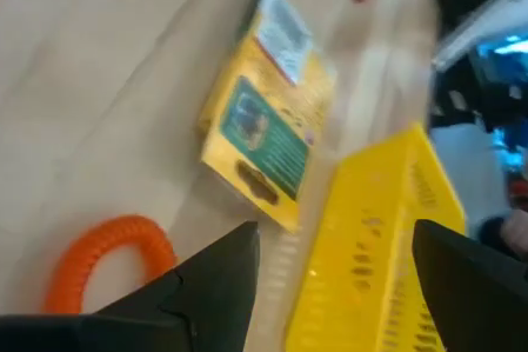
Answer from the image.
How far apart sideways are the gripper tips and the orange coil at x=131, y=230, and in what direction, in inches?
Something like 2.8 in to the left.
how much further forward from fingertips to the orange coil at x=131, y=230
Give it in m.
0.019 m.
